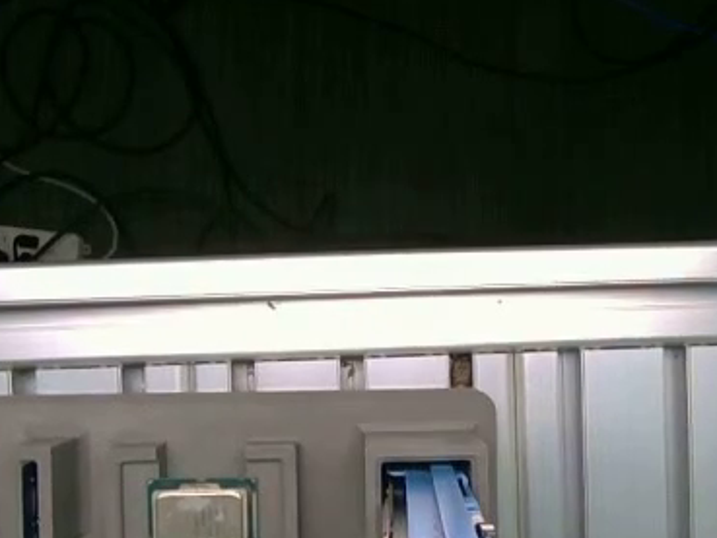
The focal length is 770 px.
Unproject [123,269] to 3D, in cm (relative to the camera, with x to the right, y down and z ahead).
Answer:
(-8.5, 0.0, 28.5)

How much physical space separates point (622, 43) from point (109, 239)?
79.5 cm

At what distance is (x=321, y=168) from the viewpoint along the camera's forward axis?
3.693 feet

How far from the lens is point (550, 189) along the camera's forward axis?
1117mm

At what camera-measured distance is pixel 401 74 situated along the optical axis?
44.59 inches

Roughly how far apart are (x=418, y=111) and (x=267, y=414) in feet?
2.979

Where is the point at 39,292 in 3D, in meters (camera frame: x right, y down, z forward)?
(-0.115, 0.009, 0.285)

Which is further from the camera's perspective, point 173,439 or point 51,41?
point 51,41

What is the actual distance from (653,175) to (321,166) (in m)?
0.484

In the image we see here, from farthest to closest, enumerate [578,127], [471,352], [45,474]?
[578,127], [471,352], [45,474]

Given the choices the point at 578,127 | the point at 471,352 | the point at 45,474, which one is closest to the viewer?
the point at 45,474

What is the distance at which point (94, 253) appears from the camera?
112.8 cm

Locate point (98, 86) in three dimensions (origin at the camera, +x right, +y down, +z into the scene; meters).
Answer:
(-0.371, -0.259, 1.148)

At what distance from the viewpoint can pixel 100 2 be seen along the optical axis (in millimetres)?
1156

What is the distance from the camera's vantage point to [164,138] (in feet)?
3.732

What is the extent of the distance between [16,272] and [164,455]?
0.283ft

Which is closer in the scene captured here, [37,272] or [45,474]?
[45,474]

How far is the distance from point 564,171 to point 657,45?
0.760 feet

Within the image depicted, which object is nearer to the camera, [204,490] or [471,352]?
[204,490]

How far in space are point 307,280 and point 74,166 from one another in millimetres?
952

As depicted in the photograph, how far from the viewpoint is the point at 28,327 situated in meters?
0.285

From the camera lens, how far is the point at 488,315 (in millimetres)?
282

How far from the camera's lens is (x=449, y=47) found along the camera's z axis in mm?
1134
